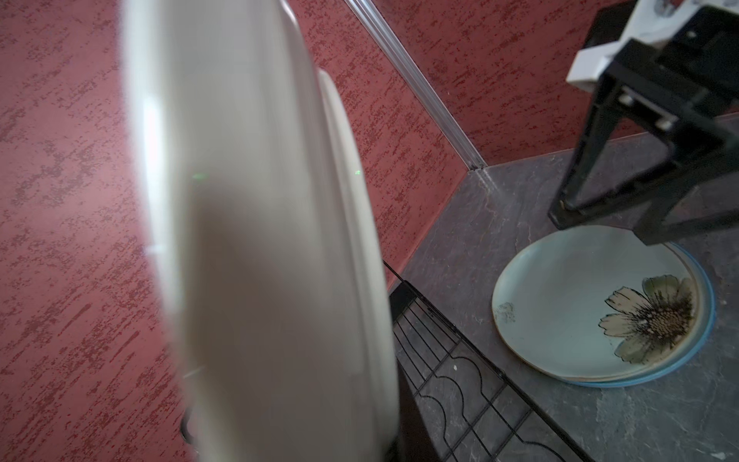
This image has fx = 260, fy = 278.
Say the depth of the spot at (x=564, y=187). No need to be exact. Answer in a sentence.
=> The depth of the spot at (x=564, y=187) is 0.15 m.
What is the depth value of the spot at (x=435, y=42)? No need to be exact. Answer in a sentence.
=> The range from the camera to the spot at (x=435, y=42) is 0.61 m.
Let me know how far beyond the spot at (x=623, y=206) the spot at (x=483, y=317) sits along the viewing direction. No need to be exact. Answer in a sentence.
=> Relative to the camera, the spot at (x=483, y=317) is deeper than the spot at (x=623, y=206) by 0.30 m.
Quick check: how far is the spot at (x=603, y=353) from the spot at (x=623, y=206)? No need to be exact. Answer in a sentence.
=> The distance from the spot at (x=603, y=353) to the spot at (x=623, y=206) is 0.23 m.
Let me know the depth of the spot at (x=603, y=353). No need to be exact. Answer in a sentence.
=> The range from the camera to the spot at (x=603, y=353) is 0.27 m.
